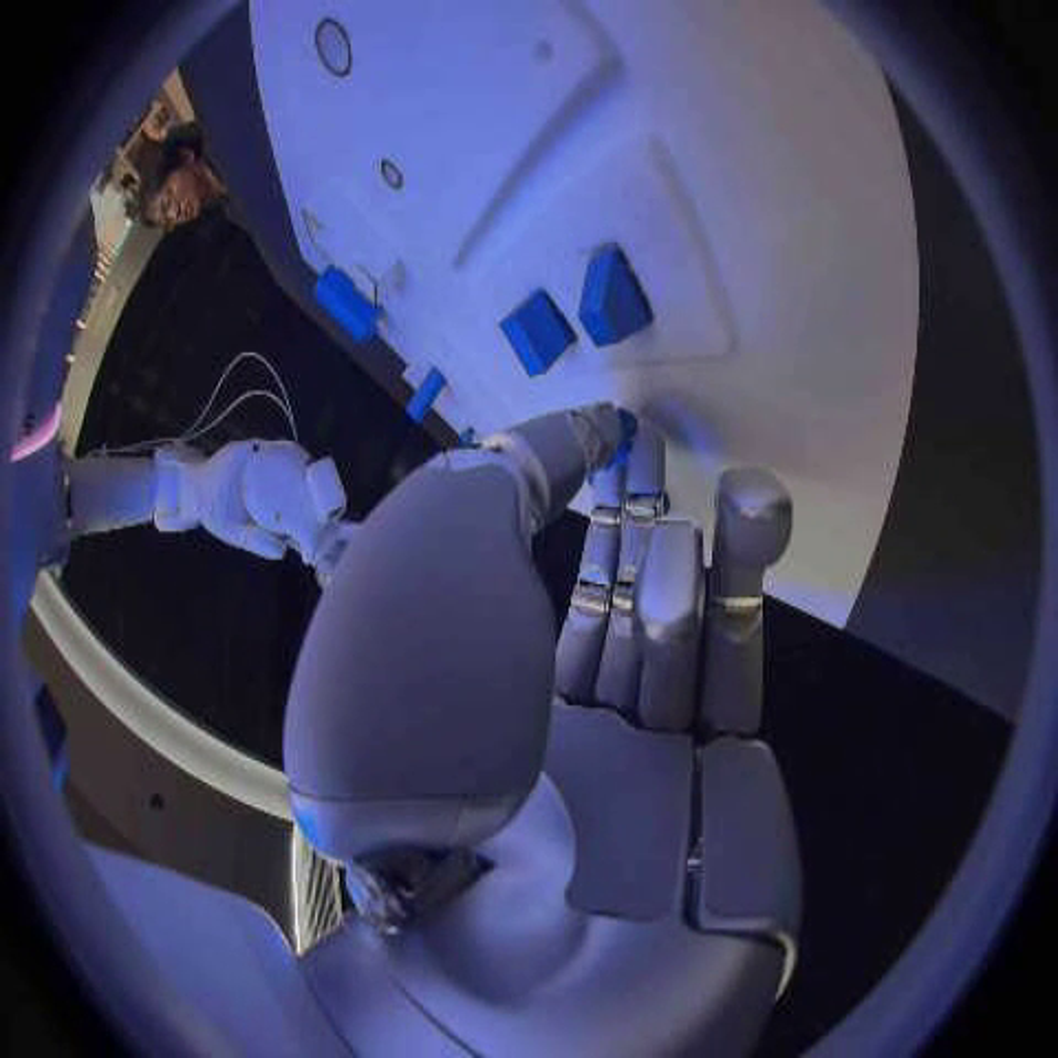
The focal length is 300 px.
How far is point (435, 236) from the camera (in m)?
0.102
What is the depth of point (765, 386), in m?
0.069
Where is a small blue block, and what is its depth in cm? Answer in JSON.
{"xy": [538, 331], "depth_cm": 9.6}
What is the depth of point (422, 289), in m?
0.154
